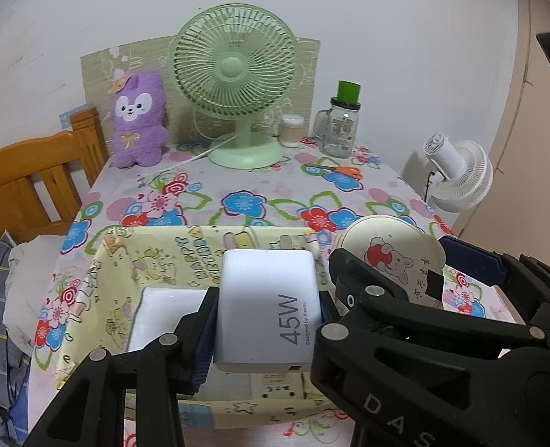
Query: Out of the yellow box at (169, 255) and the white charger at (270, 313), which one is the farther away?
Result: The yellow box
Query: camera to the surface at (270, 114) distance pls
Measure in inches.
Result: 24 inches
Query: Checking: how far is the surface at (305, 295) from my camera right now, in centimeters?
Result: 10 centimeters
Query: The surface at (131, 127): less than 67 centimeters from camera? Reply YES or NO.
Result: YES
